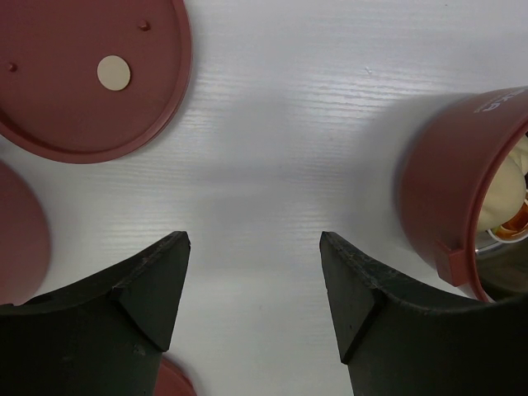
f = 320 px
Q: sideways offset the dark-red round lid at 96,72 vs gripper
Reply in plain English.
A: Probably 10.3 centimetres to the left.
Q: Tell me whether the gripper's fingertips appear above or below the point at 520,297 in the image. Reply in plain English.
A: The gripper's fingertips appear above the point at 520,297 in the image.
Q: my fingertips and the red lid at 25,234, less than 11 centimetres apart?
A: no
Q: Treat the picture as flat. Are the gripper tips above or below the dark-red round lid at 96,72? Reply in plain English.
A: The gripper tips appear below the dark-red round lid at 96,72 in the picture.
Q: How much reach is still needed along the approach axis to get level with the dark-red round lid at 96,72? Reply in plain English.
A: Approximately 11.2 centimetres.
